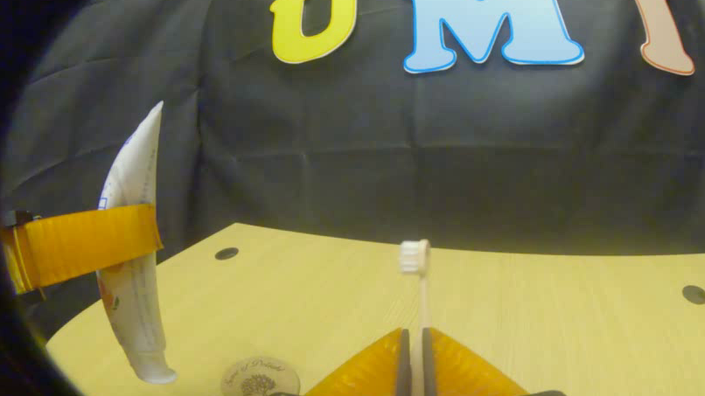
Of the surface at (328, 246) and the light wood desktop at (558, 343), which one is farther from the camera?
The surface at (328, 246)

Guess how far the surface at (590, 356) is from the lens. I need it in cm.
14.9 cm

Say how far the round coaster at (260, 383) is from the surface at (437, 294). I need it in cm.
24.9 cm

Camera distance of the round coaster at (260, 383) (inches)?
8.3 in

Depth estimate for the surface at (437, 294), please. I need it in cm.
32.6 cm

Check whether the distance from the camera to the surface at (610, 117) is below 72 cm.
Yes

